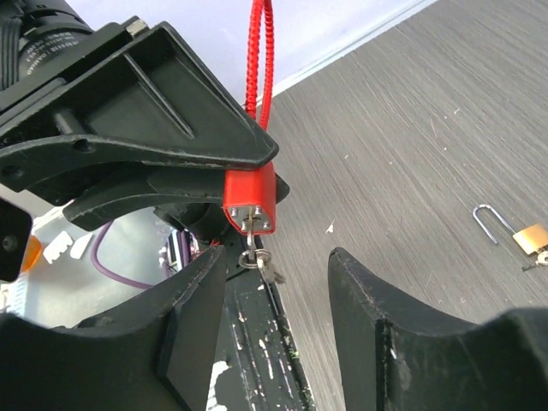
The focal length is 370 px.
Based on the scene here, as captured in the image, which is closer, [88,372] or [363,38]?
[88,372]

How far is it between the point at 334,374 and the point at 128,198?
0.32 m

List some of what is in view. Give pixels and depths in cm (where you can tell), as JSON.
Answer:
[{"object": "small brass padlock", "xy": [534, 239], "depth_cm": 37.9}, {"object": "red padlock", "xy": [249, 199], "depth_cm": 15.1}, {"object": "keys", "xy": [262, 261]}]

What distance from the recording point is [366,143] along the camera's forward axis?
0.55 metres

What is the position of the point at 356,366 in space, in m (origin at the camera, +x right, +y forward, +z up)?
(0.020, 0.089, -0.040)

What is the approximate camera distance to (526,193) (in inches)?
16.45

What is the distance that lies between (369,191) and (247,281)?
0.21m

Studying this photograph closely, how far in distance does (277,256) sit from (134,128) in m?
0.38

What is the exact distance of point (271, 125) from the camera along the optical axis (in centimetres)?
66.6

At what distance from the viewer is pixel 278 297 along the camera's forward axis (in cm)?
49.1

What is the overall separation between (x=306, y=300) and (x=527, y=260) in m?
0.25

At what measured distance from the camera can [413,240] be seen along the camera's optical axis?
44.8 centimetres

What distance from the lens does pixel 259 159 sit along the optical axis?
152 mm

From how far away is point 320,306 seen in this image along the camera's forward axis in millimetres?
456

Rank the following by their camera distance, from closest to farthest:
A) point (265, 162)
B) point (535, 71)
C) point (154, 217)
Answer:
point (265, 162) < point (535, 71) < point (154, 217)

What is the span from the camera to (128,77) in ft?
0.55

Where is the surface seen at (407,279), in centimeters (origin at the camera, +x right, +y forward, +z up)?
(15.6, 42.7, -8.7)

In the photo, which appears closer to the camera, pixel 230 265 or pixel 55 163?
pixel 55 163
